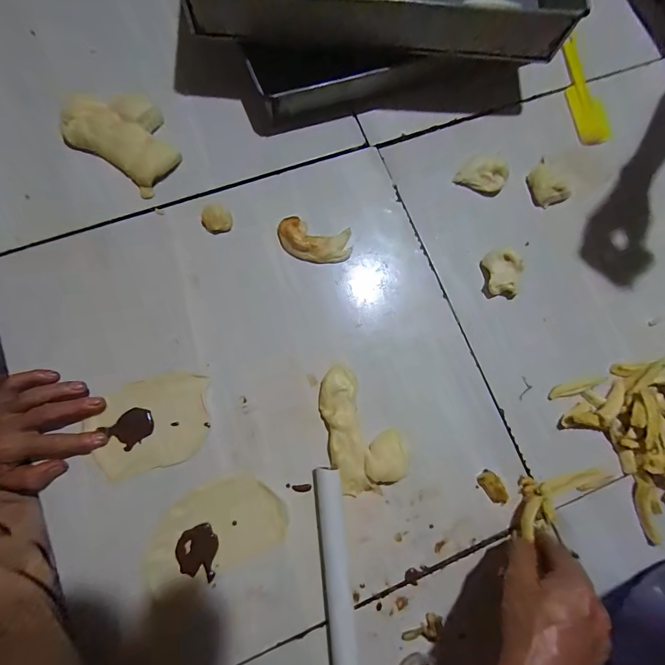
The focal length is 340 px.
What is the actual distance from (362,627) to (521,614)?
15.8cm

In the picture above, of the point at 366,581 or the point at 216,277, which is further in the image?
the point at 216,277

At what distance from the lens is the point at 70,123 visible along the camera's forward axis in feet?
1.30

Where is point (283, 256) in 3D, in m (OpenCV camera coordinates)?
(-0.089, -0.136, 0.608)

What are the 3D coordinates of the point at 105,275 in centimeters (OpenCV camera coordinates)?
(-36.5, -9.2, 54.2)

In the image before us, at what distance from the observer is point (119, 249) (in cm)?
51.4

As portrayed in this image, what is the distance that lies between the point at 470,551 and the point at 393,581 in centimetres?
9.1

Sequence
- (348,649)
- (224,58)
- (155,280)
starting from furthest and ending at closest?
1. (155,280)
2. (224,58)
3. (348,649)

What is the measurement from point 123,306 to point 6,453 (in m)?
0.31

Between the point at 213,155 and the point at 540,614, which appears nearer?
the point at 540,614

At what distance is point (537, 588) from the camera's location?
0.28 metres

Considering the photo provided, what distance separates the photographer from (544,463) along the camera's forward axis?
382 mm

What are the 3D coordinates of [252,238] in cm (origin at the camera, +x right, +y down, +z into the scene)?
(-13.4, -15.6, 56.3)

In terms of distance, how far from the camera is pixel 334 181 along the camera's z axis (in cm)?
49.3

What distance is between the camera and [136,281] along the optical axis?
567 millimetres

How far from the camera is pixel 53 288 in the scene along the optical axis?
52.8 centimetres

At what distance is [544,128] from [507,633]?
2.047 ft

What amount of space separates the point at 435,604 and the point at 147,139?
62.1cm

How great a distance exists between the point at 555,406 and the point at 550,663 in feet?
0.80

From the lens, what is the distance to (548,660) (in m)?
0.25

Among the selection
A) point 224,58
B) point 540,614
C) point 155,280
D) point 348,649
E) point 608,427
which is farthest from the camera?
point 155,280

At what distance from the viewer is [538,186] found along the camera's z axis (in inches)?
17.56

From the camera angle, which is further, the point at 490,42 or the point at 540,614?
the point at 490,42
